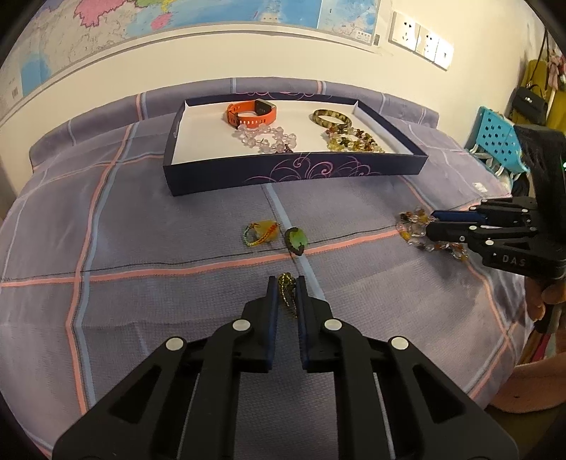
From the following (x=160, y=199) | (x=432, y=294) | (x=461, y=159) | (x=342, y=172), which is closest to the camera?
(x=432, y=294)

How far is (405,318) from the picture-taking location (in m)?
0.12

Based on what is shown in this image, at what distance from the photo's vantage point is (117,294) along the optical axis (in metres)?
0.11

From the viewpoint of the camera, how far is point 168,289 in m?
0.12

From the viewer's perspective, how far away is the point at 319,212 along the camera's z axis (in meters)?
0.18

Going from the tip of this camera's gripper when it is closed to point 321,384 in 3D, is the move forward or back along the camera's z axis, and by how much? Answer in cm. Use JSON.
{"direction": "back", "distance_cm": 3.7}

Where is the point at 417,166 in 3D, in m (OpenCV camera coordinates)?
(0.168, -0.079, 0.232)

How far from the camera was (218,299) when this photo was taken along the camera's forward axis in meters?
0.12

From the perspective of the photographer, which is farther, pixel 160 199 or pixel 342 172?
pixel 342 172

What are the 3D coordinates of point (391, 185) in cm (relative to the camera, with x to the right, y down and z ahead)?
(11.8, -4.7, 21.7)

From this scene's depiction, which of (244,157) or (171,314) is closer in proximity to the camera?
(171,314)

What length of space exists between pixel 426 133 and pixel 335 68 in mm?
239

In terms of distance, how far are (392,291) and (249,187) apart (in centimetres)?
14.2

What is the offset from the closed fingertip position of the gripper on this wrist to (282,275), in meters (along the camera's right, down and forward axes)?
(-0.001, -0.005, 0.004)

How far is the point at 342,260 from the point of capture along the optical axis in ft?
0.49

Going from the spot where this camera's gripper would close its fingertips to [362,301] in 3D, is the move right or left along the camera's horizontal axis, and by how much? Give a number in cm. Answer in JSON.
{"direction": "right", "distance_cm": 5.0}

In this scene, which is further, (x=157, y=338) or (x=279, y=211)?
(x=279, y=211)

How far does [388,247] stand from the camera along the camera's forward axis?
0.16 m

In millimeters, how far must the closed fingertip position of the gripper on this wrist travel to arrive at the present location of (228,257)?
41

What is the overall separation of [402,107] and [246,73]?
38.4 cm

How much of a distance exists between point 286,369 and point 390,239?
12.9 cm

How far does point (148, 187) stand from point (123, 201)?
0.03 m

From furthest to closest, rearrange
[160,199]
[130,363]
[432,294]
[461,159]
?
1. [461,159]
2. [160,199]
3. [432,294]
4. [130,363]

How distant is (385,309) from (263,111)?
27.7cm

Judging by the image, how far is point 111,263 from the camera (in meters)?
0.12

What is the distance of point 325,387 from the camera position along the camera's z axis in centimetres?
9.2

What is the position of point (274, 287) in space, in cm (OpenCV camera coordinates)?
(-0.5, 3.0, 10.9)
